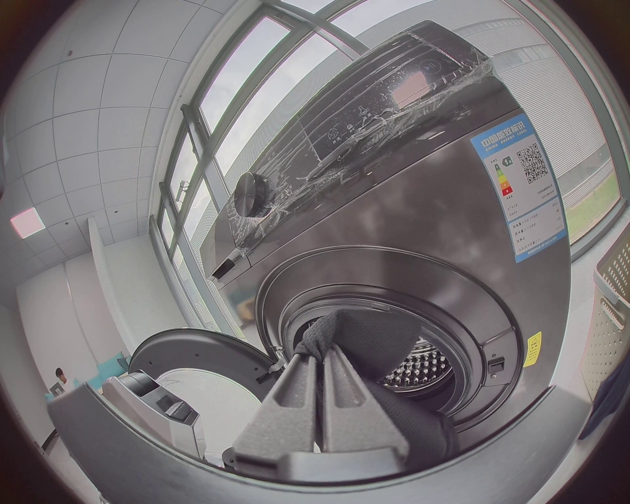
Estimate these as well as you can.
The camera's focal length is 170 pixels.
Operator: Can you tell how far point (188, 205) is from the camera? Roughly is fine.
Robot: about 1.90 m
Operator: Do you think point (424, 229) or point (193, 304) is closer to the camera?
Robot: point (424, 229)
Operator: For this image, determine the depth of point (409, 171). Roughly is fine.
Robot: about 0.12 m
